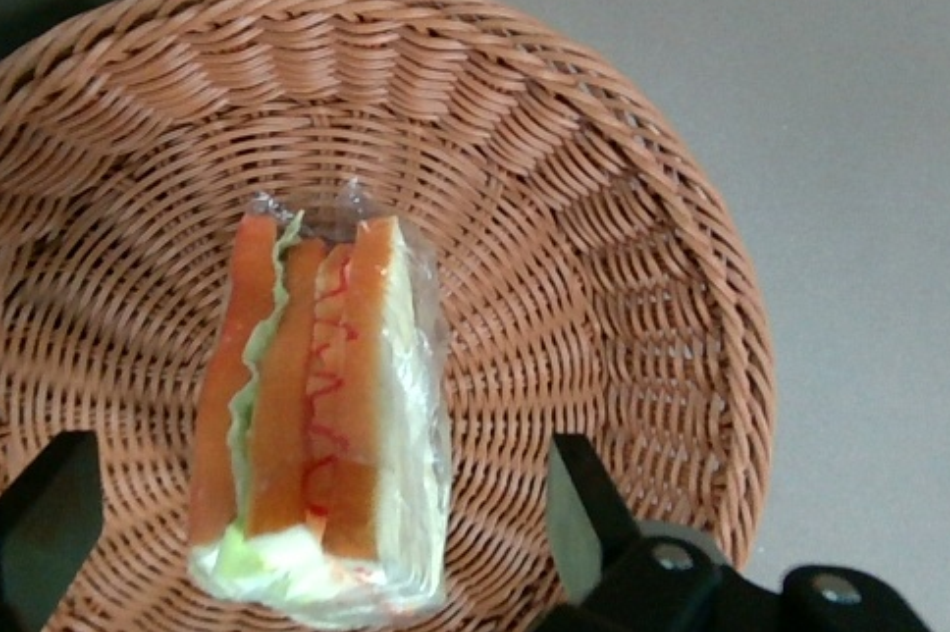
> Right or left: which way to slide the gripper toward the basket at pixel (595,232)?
Should be right.
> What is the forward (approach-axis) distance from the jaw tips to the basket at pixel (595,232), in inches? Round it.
4 in or so.
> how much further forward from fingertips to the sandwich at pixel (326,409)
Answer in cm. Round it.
1 cm from the fingertips.
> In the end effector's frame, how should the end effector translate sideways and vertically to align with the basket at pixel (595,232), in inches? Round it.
It's 3 in to the right and 1 in up in the gripper's frame.
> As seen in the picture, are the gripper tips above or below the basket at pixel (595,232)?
In the picture, the gripper tips are below the basket at pixel (595,232).
